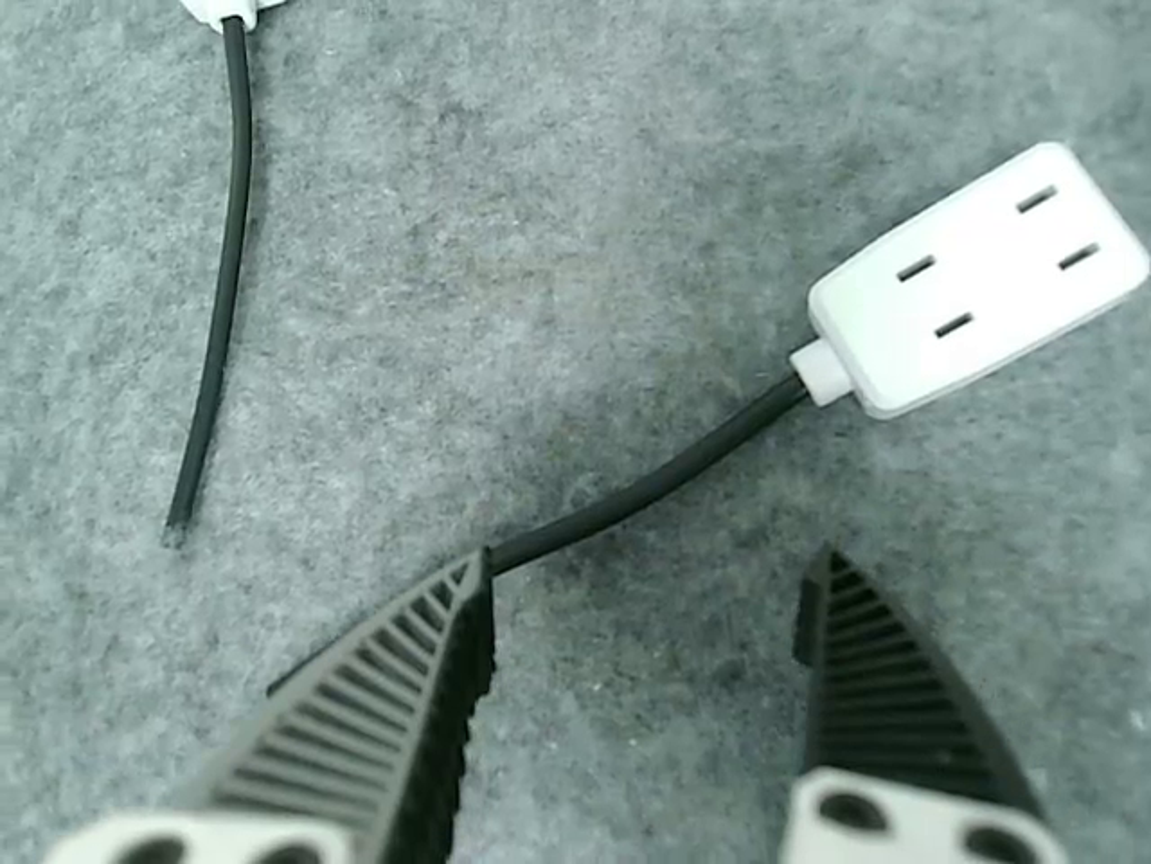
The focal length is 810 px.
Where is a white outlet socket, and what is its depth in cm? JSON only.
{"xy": [979, 269], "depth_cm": 13.4}
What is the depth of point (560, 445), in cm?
15.8
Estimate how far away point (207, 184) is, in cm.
17.2
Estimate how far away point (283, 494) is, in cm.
16.6
